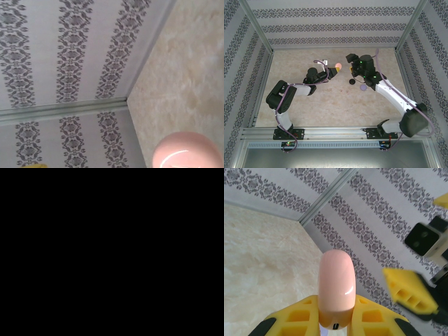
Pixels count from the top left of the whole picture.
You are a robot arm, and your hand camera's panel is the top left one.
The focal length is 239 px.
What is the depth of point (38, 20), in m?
0.512
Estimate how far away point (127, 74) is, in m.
0.791
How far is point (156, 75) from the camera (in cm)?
64.1
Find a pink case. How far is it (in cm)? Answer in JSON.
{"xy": [188, 161], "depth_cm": 15.3}
